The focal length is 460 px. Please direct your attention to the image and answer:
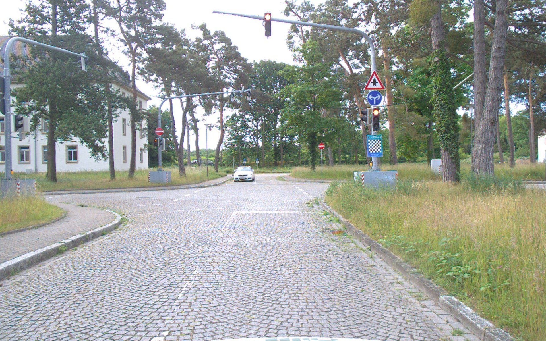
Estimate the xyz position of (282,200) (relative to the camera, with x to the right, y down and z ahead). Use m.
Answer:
(0.21, 1.30, 19.31)

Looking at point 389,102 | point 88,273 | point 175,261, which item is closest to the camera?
point 88,273

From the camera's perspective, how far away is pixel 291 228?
11.1 meters

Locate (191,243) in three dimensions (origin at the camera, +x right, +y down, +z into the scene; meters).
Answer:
(-1.66, 1.40, 8.88)

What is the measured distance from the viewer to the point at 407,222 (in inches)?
359

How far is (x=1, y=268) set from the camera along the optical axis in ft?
23.0

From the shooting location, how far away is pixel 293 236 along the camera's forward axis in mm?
9819

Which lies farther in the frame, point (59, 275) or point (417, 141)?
point (417, 141)

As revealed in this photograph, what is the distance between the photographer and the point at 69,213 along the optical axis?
1611cm

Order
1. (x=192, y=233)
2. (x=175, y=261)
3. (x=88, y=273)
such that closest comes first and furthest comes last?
(x=88, y=273) < (x=175, y=261) < (x=192, y=233)

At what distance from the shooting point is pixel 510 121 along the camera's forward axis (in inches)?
2125

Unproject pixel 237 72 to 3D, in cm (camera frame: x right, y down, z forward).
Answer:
(-551, -1257, 6326)

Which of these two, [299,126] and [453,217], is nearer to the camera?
[453,217]

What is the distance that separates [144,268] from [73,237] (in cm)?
375

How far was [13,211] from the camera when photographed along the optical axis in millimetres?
11653

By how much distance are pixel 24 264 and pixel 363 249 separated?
593 centimetres

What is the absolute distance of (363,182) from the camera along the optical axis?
48.7 ft

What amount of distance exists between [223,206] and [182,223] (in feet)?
14.9

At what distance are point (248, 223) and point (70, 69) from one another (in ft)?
77.7

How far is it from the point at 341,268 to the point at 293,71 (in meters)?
41.9

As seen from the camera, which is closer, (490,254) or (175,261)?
(490,254)

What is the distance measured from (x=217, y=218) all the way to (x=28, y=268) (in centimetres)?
600

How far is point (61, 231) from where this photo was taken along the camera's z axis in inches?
425
